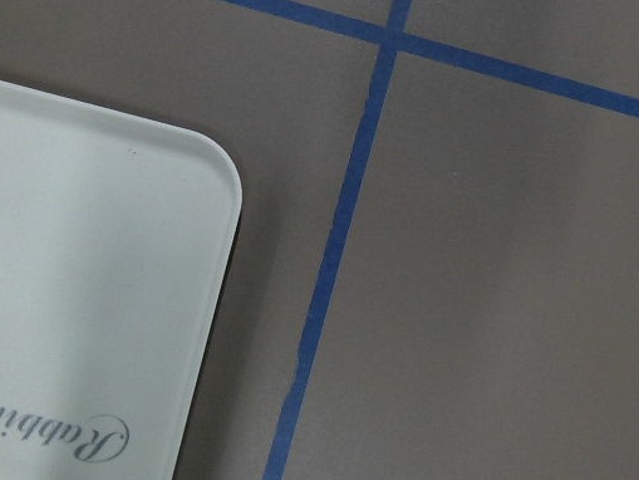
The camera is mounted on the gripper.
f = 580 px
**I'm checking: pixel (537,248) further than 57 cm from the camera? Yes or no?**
No.

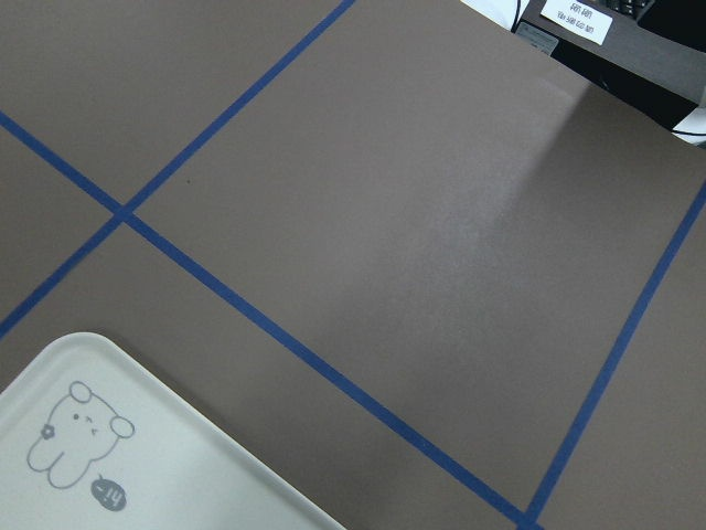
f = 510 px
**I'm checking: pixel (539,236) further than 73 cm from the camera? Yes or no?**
No.

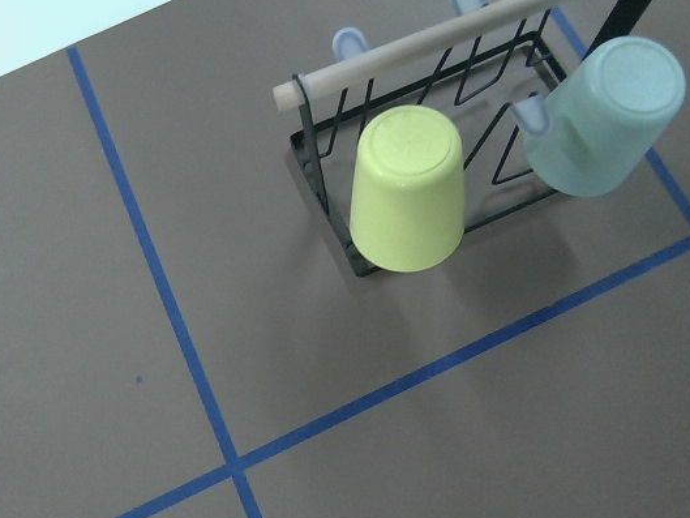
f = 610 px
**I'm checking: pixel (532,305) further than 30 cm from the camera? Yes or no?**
Yes.

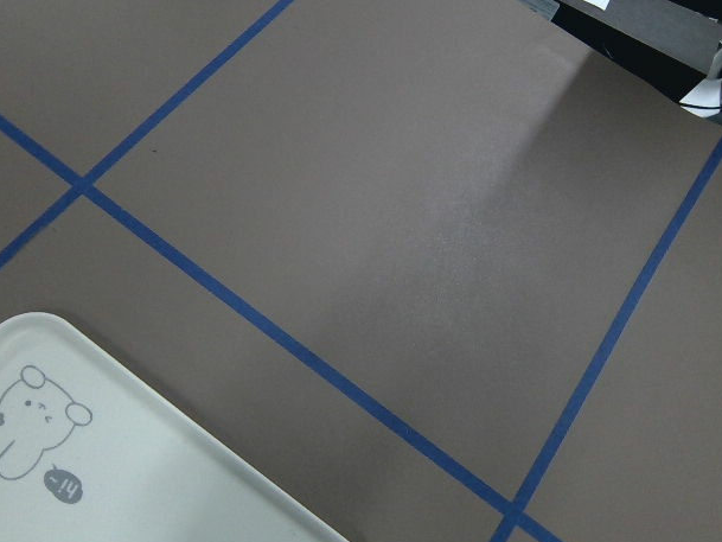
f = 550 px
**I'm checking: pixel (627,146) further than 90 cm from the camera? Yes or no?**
No.

